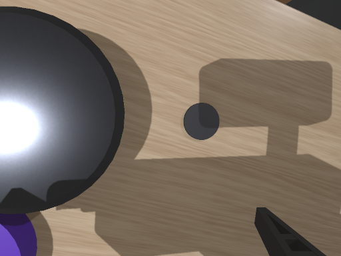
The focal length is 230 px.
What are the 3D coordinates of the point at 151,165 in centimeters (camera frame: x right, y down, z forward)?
(-1.1, 2.2, 13.7)

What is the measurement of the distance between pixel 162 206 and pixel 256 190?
0.065 metres

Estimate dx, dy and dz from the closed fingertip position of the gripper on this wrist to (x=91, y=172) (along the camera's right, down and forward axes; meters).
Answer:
(-0.016, -0.010, 0.020)

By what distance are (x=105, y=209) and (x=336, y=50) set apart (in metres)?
0.187

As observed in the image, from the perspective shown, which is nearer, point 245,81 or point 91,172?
point 91,172

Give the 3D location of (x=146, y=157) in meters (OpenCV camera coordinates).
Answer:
(-0.015, 0.018, 0.136)

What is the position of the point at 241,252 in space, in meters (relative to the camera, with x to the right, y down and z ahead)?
(0.048, 0.084, 0.153)

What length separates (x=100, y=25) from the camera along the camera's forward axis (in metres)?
0.127

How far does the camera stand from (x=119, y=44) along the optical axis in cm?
12.9

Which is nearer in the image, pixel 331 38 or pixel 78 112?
pixel 78 112

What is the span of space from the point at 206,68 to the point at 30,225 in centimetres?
13.5

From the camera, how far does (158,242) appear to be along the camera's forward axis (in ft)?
0.463

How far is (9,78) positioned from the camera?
88mm

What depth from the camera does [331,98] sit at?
0.526 ft

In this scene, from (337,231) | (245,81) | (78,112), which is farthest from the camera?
(337,231)

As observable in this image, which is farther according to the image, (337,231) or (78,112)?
(337,231)

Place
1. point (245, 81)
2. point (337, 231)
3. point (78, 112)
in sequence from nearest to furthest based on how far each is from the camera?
point (78, 112), point (245, 81), point (337, 231)

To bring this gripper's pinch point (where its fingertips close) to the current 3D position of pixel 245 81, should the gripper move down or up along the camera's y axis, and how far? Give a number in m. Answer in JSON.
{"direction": "up", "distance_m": 0.059}

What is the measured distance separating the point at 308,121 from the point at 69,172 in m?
0.154

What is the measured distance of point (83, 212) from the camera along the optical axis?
0.430ft

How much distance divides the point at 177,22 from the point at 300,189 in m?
0.140

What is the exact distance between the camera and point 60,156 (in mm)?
94

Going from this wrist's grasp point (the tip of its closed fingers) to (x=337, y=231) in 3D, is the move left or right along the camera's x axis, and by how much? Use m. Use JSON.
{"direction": "right", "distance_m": 0.141}

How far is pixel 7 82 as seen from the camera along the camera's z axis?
0.088 meters

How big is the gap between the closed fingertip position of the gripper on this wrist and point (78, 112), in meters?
0.044

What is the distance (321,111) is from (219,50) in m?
0.086

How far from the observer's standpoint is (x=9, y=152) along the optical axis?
0.090 meters
